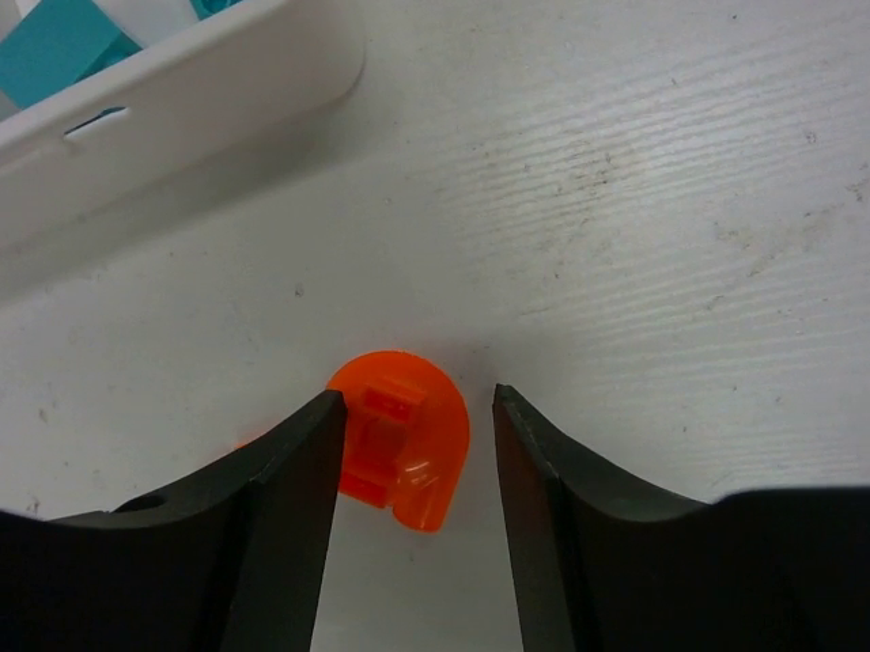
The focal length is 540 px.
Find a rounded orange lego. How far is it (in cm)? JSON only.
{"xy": [405, 431], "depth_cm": 14.8}
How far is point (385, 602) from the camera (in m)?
0.169
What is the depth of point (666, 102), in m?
0.142
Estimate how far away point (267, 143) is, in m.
0.160
